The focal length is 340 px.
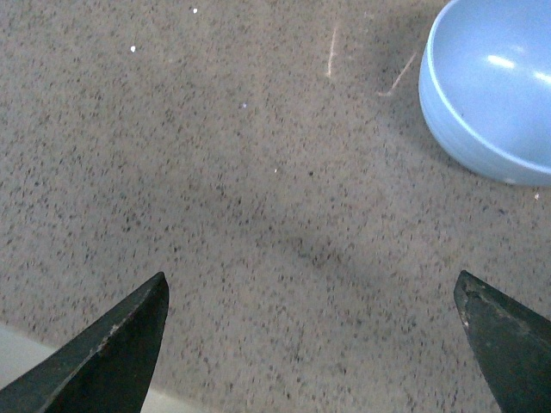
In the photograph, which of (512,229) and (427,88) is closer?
(427,88)

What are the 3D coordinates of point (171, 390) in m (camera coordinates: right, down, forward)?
(-0.055, 0.094, 0.180)

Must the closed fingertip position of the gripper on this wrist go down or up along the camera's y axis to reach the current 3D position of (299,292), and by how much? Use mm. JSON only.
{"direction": "down", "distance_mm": 25}

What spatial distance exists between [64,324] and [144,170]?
100 millimetres

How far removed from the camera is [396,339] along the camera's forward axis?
0.190 m

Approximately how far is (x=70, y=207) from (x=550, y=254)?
0.977 feet

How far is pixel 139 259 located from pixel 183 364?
0.212 ft

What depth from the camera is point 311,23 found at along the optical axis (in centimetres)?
26.8

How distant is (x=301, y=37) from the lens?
263 millimetres

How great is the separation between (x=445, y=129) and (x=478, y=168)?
0.029m

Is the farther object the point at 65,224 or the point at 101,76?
the point at 101,76

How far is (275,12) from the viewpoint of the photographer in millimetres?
271

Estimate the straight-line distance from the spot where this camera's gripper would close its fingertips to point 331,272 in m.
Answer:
0.104

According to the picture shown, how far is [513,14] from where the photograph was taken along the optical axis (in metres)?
0.223

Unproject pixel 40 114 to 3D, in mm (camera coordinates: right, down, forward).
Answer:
(-161, -67, 234)

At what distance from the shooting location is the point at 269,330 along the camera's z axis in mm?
191

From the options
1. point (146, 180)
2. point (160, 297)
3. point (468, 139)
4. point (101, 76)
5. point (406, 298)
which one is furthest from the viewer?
point (101, 76)

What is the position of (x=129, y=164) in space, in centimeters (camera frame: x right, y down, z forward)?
(-9.5, -3.0, 22.2)

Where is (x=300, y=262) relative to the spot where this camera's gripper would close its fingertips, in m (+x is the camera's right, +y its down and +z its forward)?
(0.006, 0.009, 0.102)

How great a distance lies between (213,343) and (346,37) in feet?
0.781

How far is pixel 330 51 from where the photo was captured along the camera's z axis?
25.9 centimetres

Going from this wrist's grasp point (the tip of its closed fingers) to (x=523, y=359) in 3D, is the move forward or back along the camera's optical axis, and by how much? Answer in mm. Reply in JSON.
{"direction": "back", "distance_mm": 26}

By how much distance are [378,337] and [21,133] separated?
26.1 centimetres

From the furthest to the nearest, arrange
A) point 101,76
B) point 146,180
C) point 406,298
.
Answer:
point 101,76, point 146,180, point 406,298

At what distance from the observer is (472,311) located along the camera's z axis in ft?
0.301

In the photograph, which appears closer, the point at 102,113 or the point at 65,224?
the point at 65,224

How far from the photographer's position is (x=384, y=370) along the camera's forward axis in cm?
18.5
